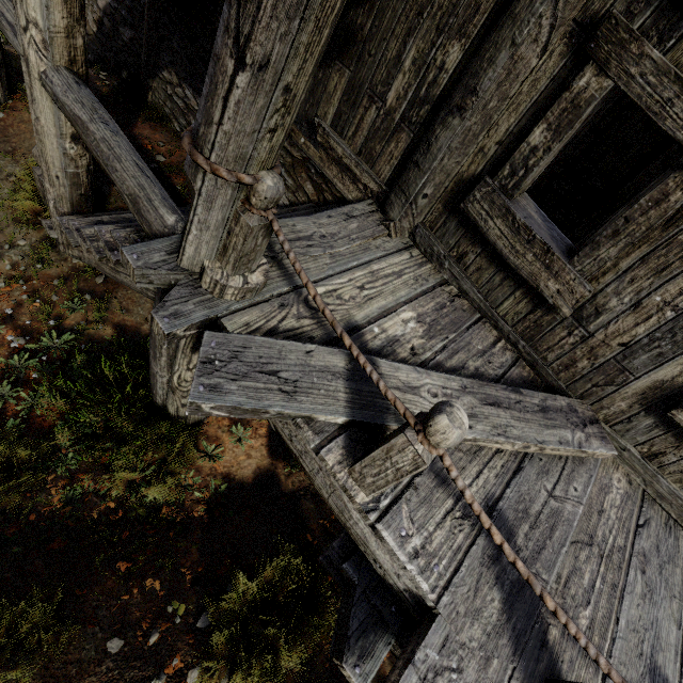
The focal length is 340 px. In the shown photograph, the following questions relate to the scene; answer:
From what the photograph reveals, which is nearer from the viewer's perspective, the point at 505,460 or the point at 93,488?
the point at 505,460

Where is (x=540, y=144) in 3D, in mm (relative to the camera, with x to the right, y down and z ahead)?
(1566, -1550, 2688)

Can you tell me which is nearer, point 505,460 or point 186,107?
point 505,460

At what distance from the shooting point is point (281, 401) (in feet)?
6.52

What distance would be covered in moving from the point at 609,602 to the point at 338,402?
229 centimetres

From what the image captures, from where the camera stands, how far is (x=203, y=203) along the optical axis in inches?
74.9

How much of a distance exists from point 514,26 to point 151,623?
5267 mm

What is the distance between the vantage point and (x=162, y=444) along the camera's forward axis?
3639mm

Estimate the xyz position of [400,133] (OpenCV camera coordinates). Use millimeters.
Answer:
(575, -2016, 3316)

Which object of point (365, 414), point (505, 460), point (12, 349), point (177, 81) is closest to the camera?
point (365, 414)

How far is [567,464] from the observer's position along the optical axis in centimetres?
276

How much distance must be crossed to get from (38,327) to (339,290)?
364cm

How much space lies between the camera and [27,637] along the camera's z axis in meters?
2.35

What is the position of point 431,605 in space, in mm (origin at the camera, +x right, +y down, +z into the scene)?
(488, 1429, 1848)

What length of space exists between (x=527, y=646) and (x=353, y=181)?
403 cm

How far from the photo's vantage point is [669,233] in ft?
8.04

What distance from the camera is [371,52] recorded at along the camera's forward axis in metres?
3.22

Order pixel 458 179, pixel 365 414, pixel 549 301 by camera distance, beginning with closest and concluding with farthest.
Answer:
pixel 365 414 → pixel 549 301 → pixel 458 179

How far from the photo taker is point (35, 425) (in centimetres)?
344

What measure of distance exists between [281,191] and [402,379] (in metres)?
1.45

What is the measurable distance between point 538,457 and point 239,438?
3141mm

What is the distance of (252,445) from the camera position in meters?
4.16

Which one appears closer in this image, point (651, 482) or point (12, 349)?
point (651, 482)
